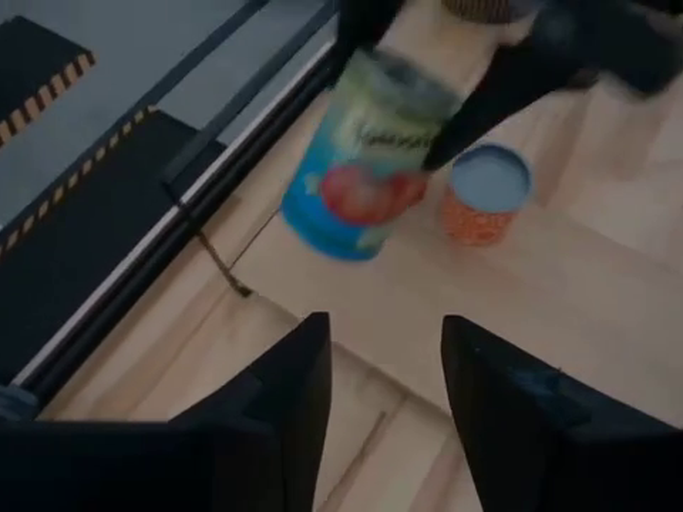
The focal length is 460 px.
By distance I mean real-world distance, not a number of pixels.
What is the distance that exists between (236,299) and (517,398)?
1.214 ft

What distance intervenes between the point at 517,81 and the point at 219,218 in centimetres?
34.0

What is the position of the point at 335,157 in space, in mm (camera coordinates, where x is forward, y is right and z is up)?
(221, -3, 47)

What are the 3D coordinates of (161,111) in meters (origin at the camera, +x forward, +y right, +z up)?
(1.630, -0.631, 0.507)

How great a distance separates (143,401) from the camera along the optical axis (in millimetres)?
384

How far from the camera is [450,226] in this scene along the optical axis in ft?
1.24

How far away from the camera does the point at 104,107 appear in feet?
5.45

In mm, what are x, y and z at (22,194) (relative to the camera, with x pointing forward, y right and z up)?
(1511, -1038, 201)

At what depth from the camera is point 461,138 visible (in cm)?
20.3

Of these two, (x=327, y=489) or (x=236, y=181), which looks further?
(x=236, y=181)

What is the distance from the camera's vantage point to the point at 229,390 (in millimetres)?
68

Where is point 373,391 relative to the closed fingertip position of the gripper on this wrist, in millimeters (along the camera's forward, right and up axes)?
(267, 13, -91)

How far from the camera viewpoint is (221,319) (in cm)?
41.1

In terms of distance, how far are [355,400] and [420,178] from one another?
21.7 centimetres

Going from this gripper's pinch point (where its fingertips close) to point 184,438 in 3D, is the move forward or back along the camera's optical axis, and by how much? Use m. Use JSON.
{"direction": "back", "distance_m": 0.074}

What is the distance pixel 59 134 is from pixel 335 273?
1634mm

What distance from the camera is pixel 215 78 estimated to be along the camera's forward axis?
5.562 feet

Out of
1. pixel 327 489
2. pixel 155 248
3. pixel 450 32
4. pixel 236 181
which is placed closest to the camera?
pixel 327 489

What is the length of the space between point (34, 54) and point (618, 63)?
7.216ft

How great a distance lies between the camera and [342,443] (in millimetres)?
361

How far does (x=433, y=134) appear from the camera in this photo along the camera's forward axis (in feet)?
0.68

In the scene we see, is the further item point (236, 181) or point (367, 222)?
point (236, 181)

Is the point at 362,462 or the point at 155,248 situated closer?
the point at 362,462

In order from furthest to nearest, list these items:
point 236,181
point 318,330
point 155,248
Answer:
point 236,181, point 155,248, point 318,330

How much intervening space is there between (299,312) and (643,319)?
26.8 cm

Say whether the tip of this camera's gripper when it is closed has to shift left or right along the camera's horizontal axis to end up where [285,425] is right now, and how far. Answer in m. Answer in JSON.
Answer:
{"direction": "left", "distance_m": 0.020}

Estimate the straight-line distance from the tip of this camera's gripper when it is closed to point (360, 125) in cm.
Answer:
12.7
